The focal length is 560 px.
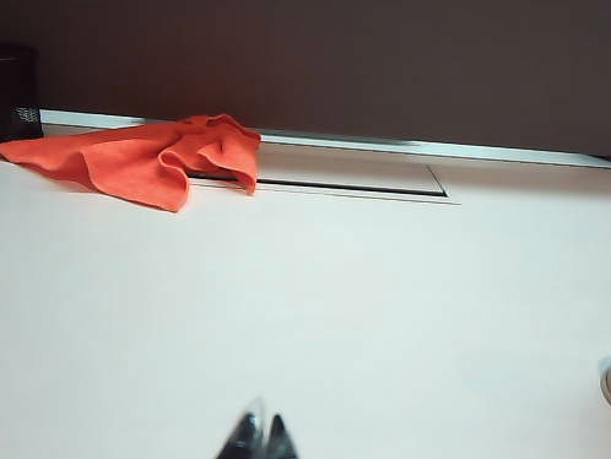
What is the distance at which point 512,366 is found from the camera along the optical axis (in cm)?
37.4

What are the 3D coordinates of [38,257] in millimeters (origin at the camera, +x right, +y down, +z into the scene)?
(-206, 21, 436)

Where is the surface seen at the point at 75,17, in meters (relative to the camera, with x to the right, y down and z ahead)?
(-0.259, -0.239, 0.629)

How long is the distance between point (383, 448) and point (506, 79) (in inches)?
20.63

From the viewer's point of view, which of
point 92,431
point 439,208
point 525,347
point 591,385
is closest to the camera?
point 92,431

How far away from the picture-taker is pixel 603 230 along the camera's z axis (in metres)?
0.581

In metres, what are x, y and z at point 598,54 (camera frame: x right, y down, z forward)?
(0.355, -0.212, 0.667)

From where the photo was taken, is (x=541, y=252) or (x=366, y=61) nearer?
(x=541, y=252)

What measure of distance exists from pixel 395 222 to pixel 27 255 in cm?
32.5

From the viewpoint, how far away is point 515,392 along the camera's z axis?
354 mm

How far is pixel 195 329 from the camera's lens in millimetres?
378

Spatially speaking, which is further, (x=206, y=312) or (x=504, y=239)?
(x=504, y=239)

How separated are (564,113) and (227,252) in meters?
0.490

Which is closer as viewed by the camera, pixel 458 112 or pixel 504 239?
pixel 504 239

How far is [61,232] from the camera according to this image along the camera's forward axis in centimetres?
47.2

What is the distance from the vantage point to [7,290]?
0.396 metres

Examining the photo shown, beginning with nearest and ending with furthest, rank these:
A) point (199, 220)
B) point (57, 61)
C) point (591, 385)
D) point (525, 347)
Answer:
point (591, 385), point (525, 347), point (199, 220), point (57, 61)

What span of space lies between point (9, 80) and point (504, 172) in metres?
0.591

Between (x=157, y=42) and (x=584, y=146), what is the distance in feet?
1.827

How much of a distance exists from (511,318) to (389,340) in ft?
0.347

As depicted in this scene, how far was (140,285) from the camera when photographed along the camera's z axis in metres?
0.417

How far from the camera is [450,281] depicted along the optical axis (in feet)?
1.515

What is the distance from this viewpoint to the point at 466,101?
69.2 cm
